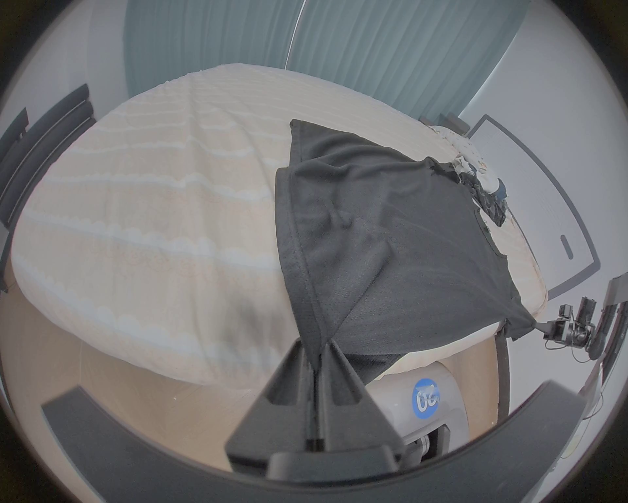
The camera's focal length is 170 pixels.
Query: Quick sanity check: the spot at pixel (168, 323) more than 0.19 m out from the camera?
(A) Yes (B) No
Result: (B)
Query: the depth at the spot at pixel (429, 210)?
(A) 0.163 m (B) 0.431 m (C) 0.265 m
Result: (C)
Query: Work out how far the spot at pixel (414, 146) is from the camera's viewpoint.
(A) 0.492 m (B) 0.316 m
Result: (A)
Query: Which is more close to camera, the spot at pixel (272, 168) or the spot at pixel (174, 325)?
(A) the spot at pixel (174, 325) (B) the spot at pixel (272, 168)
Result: (A)
